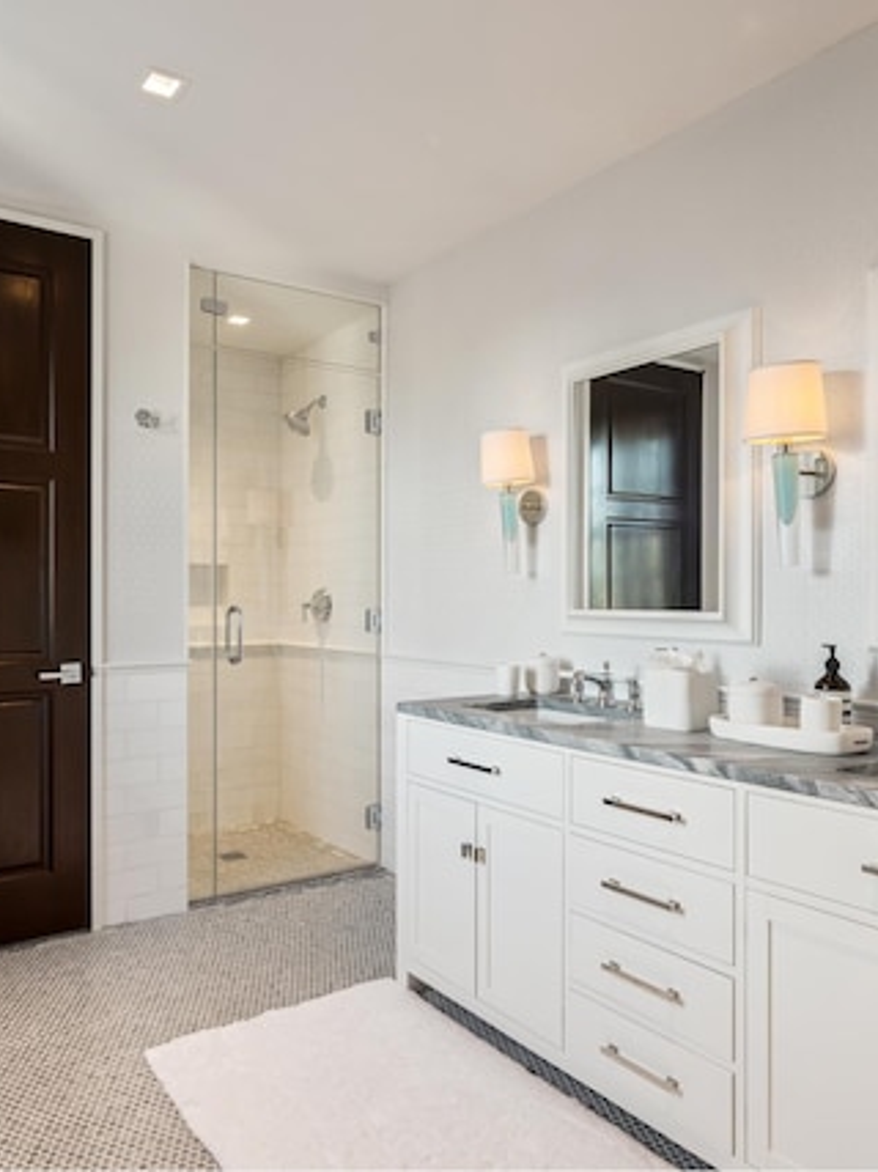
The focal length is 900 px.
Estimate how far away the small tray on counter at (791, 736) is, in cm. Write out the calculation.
Edges: (709, 732), (874, 742)
Real span ≈ 37.0 cm
Span in pixels = √((874 - 709)² + (742 - 732)²) = 165 px
Depth = focal length × real span / span in pixels = 900 × 37.0 / 165 = 201.8 cm
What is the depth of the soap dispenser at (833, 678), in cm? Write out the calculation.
Edges: (823, 643), (851, 721)
Real span ≈ 20.6 cm
Span in pixels = √((851 - 823)² + (721 - 643)²) = 83 px
Depth = focal length × real span / span in pixels = 900 × 20.6 / 83 = 223.4 cm
